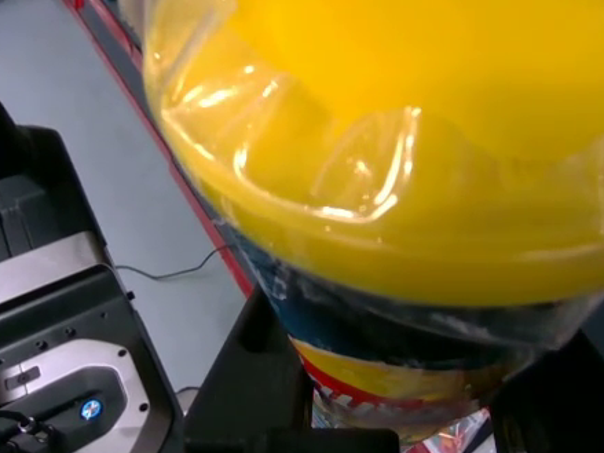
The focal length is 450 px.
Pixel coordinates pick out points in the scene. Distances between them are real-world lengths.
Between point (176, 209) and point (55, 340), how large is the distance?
106.2 cm

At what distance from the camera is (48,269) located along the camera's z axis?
1.626 ft

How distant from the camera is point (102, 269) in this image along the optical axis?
50.7cm

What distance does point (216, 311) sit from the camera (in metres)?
1.312

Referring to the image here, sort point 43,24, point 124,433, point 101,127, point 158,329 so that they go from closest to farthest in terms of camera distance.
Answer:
point 124,433 < point 158,329 < point 101,127 < point 43,24

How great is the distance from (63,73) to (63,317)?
1.772 m

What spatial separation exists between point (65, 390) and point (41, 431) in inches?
1.44

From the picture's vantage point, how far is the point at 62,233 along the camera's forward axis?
0.524 meters

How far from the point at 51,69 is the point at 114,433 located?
6.423ft

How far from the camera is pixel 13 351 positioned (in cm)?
46.5

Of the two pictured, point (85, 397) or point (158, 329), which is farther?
point (158, 329)

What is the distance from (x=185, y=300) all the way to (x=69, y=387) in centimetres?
91.7

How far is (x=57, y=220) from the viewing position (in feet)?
1.754

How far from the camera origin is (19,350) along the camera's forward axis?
46.6 cm

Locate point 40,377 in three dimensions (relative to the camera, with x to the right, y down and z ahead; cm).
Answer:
(-23.7, 13.9, 44.3)

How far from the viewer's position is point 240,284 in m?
1.299

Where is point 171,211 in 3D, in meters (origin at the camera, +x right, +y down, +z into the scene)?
(-0.412, -0.047, 1.510)

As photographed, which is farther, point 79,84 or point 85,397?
point 79,84

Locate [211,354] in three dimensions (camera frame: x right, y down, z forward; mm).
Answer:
(-242, 347, 1257)

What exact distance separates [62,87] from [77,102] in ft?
0.403

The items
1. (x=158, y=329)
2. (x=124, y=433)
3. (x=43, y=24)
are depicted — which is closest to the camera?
(x=124, y=433)

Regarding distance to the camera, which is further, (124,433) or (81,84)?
(81,84)

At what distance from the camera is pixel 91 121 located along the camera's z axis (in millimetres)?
1782
